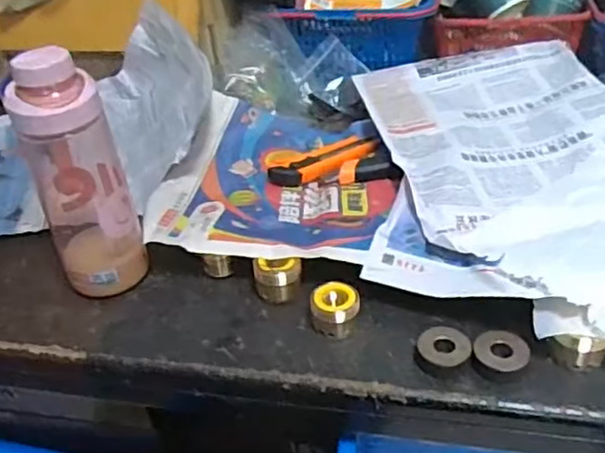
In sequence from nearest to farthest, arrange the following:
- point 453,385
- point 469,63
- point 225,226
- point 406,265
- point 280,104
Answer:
point 453,385 < point 406,265 < point 225,226 < point 469,63 < point 280,104

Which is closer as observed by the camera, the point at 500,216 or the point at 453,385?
the point at 453,385

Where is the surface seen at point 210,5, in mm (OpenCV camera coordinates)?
(-116, -279, 811)

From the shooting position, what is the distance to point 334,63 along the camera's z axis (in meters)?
0.84

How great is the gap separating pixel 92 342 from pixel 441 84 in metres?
0.47

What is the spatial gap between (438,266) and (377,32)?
1.439 ft

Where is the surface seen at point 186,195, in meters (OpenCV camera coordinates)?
(-0.118, -0.031, 0.640)

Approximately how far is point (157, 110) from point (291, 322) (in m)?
0.37

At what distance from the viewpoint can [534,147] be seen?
2.092 feet

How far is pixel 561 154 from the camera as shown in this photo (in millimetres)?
619

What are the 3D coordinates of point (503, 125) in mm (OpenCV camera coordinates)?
(210, -105, 667)

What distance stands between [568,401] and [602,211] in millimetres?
164

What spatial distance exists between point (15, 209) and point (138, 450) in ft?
0.97

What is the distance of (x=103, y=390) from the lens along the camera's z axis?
20.46 inches

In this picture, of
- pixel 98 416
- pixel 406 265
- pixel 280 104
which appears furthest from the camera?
pixel 280 104

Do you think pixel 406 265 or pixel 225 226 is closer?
pixel 406 265

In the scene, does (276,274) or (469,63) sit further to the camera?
(469,63)

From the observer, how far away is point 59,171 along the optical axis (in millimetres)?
559

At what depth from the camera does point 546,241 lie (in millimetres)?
502

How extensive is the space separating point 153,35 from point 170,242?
0.33 metres

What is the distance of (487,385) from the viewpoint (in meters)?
0.46

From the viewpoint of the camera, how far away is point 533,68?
0.73 m

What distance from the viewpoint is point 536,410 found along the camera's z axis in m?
0.45
